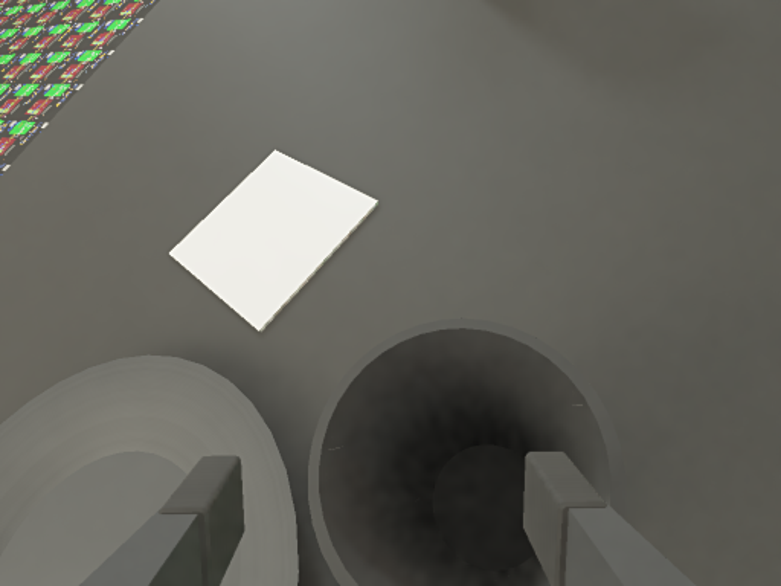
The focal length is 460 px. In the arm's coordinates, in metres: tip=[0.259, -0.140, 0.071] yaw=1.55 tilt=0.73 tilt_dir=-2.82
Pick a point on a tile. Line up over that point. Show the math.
Tile: pixel (272, 235)
Spot straight below the gripper: (464, 530)
Offset right in the picture: about -0.108 m
Offset up in the picture: about 0.173 m
Picture right, in the arm's axes = (cos(yaw), sin(yaw)) = (cos(1.55), sin(1.55)) = (0.021, 1.000)
Picture up, in the arm's axes = (-sin(yaw), cos(yaw)) = (-1.000, 0.021)
Move = offset right * picture right + offset up * picture up = -0.108 * (0.021, 1.000) + 0.173 * (-1.000, 0.021) = (-0.175, -0.104) m
New position = tip + move = (0.259, -0.140) + (-0.175, -0.104) = (0.084, -0.244) m
Length of the move = sqrt((-0.175)^2 + (-0.104)^2) = 0.204 m
Already lined up (within 0.02 m)? 0.204 >= 0.02, so no
